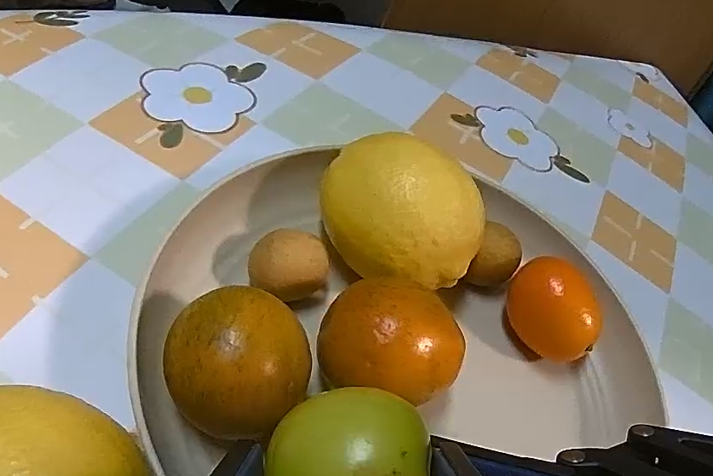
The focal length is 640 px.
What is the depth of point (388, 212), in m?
0.207
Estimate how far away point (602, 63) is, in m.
0.478
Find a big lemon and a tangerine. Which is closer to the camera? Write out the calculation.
Big lemon: pixel (402, 211), depth ≈ 20.7 cm
Tangerine: pixel (554, 311), depth ≈ 22.9 cm
Depths: 20.7 < 22.9
Closer: big lemon
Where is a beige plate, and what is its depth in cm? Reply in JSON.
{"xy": [507, 400], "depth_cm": 23.3}
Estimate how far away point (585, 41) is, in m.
0.534
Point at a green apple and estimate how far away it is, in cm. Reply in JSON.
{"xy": [346, 466], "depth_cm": 14.3}
